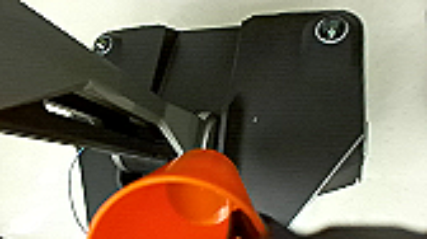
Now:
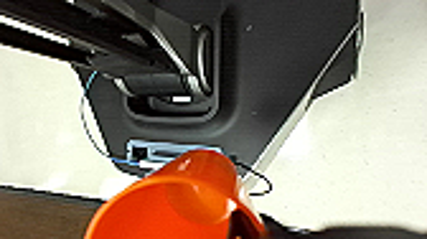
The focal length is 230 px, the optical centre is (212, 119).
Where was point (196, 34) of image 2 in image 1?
[202, 123]
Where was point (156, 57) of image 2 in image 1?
[159, 150]
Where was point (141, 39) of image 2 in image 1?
[146, 131]
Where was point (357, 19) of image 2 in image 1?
[363, 128]
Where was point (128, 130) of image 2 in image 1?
hidden
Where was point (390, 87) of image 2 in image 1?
[392, 186]
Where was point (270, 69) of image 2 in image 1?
[274, 166]
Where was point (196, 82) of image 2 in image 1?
hidden
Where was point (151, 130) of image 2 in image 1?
hidden
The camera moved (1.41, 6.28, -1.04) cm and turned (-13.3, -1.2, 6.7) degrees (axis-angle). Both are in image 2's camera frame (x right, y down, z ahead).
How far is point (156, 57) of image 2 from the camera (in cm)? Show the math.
In image 1: (159, 150)
Lens distortion: small
With the camera's turn undone = (159, 150) rotated by (13.3, 1.2, -6.7) degrees = (165, 102)
Shift in y = 102 - 57 = 45 px
Pixels from centre = 102 - 119 = -17 px
Depth = (focal length * move down - pixels from centre * move ahead) / shift = (230 * 6.28 - (-17) * (-1.04)) / 45 = (1444.4 - 17.68) / 45 = 1426.72 / 45 = 31.7 cm
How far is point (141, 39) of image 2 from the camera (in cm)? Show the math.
In image 1: (146, 131)
Lens distortion: small
With the camera's turn undone = (146, 131) rotated by (13.3, 1.2, -6.7) degrees = (149, 85)
Shift in y = 85 - 39 = 46 px
Pixels from centre = 85 - 119 = -34 px
Depth = (focal length * move down - pixels from centre * move ahead) / shift = (230 * 6.28 - (-34) * (-1.04)) / 46 = (1444.4 - 35.36) / 46 = 1409.04 / 46 = 30.6 cm
